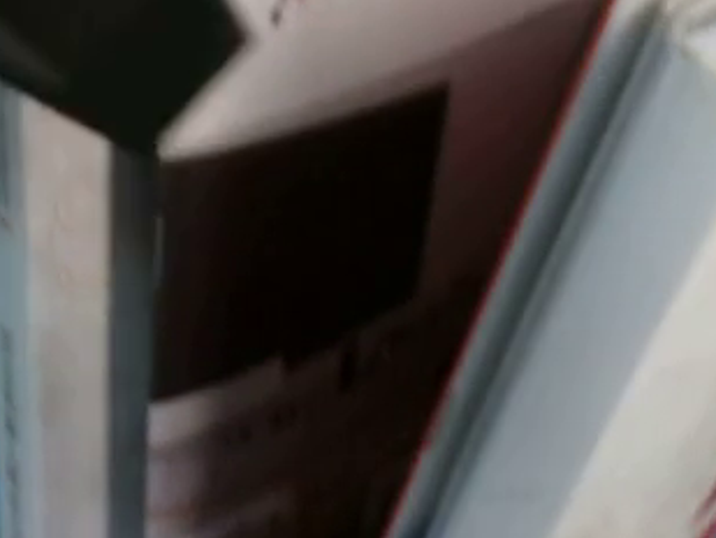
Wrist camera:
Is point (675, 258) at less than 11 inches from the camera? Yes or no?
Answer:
Yes.
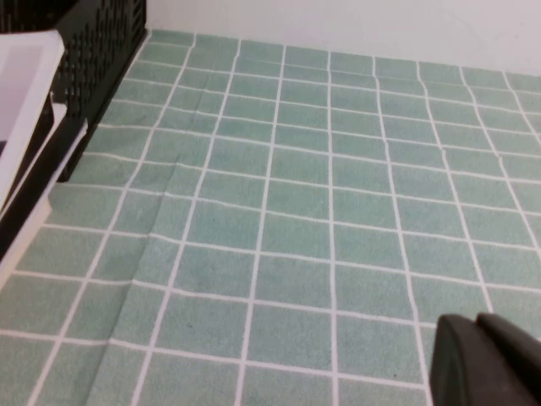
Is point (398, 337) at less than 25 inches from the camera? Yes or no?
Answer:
Yes.
